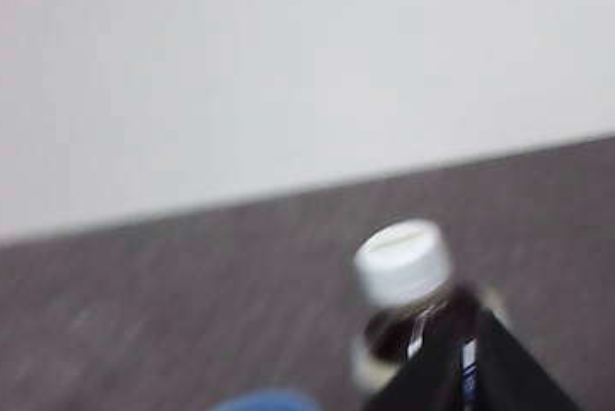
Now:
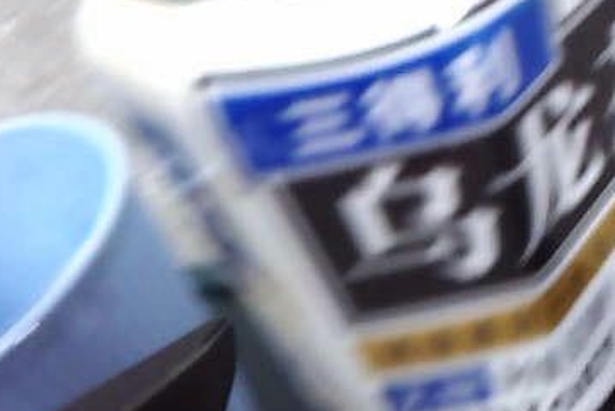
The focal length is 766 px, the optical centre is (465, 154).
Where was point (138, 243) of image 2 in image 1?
out of view
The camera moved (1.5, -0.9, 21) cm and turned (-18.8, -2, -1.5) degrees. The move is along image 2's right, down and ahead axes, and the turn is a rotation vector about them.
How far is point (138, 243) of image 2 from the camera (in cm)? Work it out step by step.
In image 1: out of view, so can't triangulate
Estimated depth ≈ 15.9 cm
